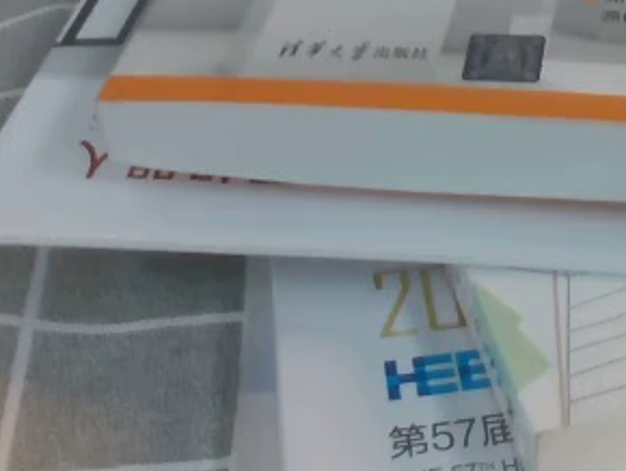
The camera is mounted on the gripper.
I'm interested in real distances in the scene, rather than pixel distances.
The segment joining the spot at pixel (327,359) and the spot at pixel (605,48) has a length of eight centimetres.
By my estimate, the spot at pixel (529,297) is twenty-five centimetres from the camera.
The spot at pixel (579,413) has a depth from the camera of twenty-three centimetres.
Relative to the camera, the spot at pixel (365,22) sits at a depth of twenty-seven centimetres.
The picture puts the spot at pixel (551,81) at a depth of twenty-five centimetres.
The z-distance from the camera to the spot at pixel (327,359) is twenty-six centimetres.
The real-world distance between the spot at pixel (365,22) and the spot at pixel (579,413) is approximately nine centimetres.
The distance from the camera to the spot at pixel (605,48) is twenty-five centimetres.
